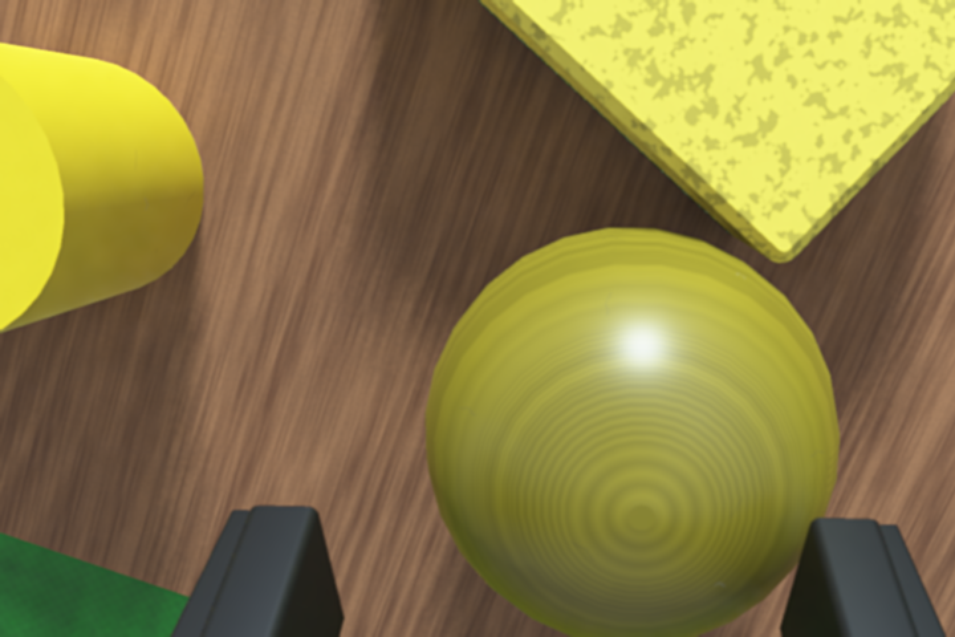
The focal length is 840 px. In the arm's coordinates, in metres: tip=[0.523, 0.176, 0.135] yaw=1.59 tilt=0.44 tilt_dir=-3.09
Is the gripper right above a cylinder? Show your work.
Cylinder: pixel (88, 183)
Where the gripper would land: (569, 434)
Offset right in the image ≈ -0.075 m
Offset up in the image ≈ 0.050 m
Image right, in the arm's axes = (cos(yaw), sin(yaw)) = (cos(1.59), sin(1.59)) = (-0.019, 1.000)
Image up, in the arm's axes = (-sin(yaw), cos(yaw)) = (-1.000, -0.019)
Move = offset right · image right + offset up · image up = -0.075 · (-0.019, 1.000) + 0.050 · (-1.000, -0.019) = (-0.049, -0.076) m
New position = tip + move = (0.523, 0.176) + (-0.049, -0.076) = (0.474, 0.100) m
Distance to move = √((-0.049)² + (-0.076)²) = 0.090 m
Lined up (within 0.02 m)? 0.090 ≥ 0.02, so no
